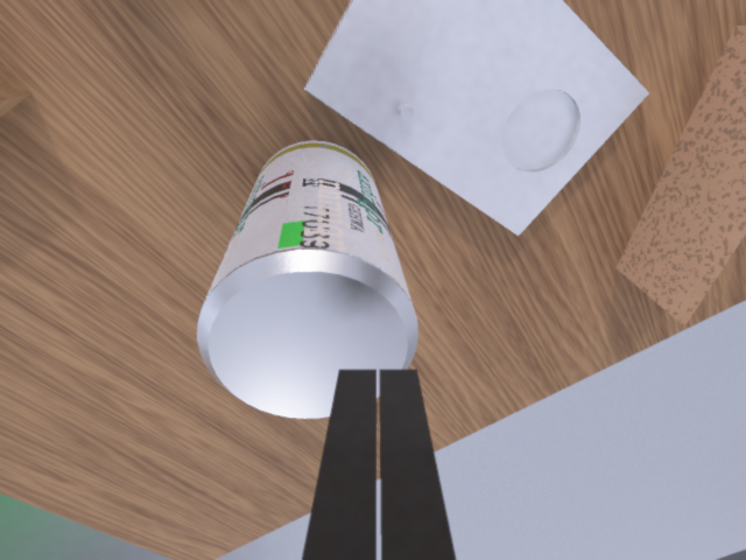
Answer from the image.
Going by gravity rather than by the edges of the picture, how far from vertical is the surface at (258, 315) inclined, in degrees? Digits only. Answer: 90
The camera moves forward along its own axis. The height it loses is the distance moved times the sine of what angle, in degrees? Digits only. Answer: 57
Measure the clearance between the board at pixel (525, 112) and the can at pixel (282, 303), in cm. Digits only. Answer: 1.4
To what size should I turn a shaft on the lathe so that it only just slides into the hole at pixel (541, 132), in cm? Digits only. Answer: 3.9
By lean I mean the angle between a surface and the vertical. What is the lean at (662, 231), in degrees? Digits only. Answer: 0
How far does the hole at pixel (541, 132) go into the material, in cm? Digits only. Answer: 0.3
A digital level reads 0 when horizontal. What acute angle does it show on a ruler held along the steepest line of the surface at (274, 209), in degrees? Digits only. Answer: 90
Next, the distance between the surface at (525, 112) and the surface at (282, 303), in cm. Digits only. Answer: 15.4
